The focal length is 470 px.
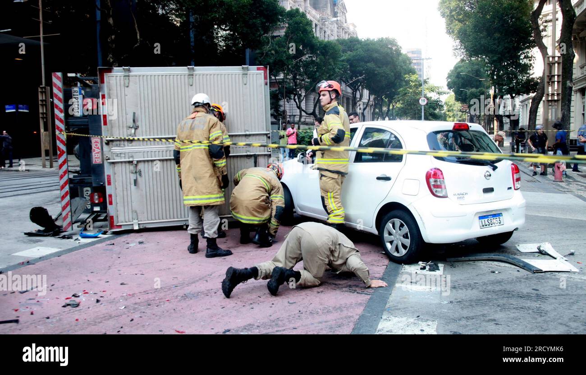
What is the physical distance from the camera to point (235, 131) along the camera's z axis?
782 centimetres

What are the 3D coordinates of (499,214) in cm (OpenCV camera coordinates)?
(242, 32, 553)

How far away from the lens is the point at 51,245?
265 inches

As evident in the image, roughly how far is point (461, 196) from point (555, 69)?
1669 centimetres

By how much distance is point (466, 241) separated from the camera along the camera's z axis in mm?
6715

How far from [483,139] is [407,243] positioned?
1.72m

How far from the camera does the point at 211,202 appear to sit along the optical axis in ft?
19.9

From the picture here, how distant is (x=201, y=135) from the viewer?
6.10m

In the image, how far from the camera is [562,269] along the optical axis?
522 centimetres

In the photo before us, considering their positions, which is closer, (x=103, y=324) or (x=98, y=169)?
(x=103, y=324)

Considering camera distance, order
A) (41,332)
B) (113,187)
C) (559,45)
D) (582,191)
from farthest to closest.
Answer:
(559,45) → (582,191) → (113,187) → (41,332)

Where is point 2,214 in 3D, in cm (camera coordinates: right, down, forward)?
(-545, 50, 884)

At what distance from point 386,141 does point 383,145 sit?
0.22 ft

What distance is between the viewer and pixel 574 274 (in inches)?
201

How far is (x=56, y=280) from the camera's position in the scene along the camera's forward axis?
515 centimetres

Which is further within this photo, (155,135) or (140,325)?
(155,135)

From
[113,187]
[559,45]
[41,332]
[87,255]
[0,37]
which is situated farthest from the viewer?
[0,37]

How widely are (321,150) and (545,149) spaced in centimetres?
1329

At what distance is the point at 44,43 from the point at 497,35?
24.4 meters

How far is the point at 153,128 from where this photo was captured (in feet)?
24.6

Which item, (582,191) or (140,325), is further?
(582,191)

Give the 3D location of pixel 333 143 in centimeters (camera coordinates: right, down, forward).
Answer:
(53, -57, 618)

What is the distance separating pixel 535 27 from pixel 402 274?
20296mm
